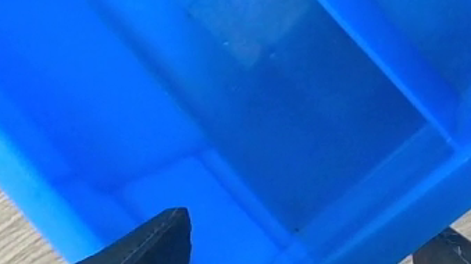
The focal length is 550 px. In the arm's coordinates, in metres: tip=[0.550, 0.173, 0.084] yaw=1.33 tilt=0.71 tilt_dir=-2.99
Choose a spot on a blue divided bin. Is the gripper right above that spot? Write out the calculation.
Blue divided bin: pixel (309, 40)
Going straight down, the gripper lands at: (349, 182)
Gap right in the image ≈ -0.016 m
Gap up in the image ≈ 0.051 m
Image right, in the arm's axes = (cos(yaw), sin(yaw)) = (cos(1.33), sin(1.33)) = (0.238, 0.971)
Image up, in the arm's axes = (-sin(yaw), cos(yaw)) = (-0.971, 0.238)
Move = gap right × image right + gap up × image up = -0.016 × (0.238, 0.971) + 0.051 × (-0.971, 0.238) = (-0.053, -0.003) m
Target = tip + move = (0.550, 0.173) + (-0.053, -0.003) = (0.497, 0.170) m
Length of the move = √((-0.053)² + (-0.003)²) = 0.053 m
Lined up (within 0.02 m)? 0.053 ≥ 0.02, so no
